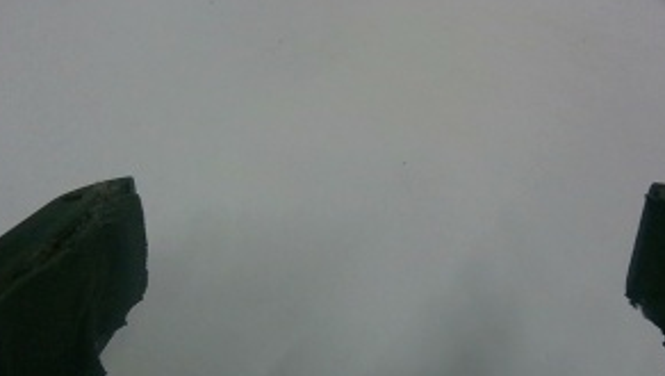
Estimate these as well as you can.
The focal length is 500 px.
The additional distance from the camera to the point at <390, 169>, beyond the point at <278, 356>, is 4.8 centimetres.
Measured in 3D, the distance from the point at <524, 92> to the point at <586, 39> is 6.7 centimetres.
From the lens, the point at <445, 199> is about 17.9 centimetres away.
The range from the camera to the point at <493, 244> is 16.9 centimetres.
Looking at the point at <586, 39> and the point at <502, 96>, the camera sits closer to the point at <502, 96>.
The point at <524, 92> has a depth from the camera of 22.4 centimetres.
